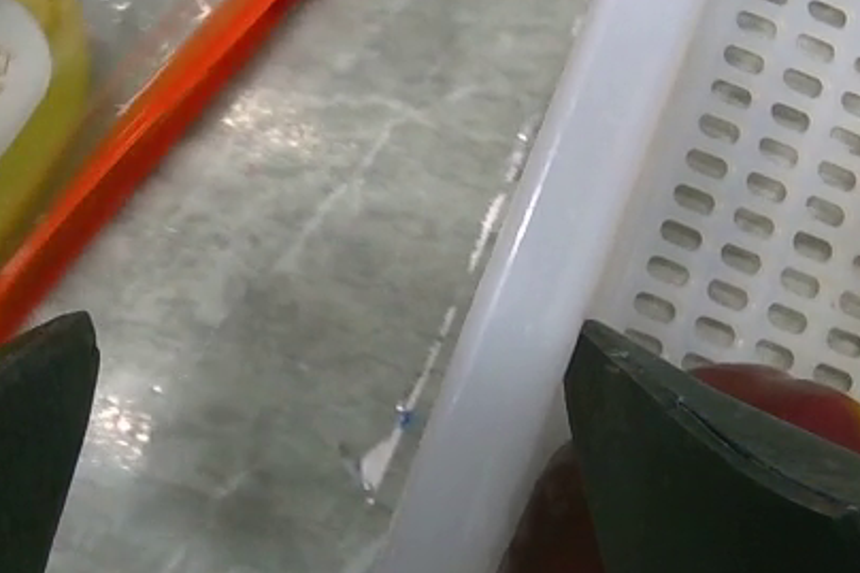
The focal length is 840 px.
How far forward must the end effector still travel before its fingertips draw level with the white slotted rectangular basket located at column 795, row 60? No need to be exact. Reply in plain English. Around 3 inches to go.
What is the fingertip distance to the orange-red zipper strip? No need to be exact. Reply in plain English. About 3 inches.
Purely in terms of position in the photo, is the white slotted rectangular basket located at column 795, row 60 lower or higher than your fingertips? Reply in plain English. The white slotted rectangular basket located at column 795, row 60 is higher in the photo.
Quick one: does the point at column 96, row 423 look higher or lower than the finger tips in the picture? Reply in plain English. In the picture, the point at column 96, row 423 appears lower than the finger tips.
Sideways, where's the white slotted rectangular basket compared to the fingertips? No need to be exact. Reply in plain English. Maybe 5 inches right.
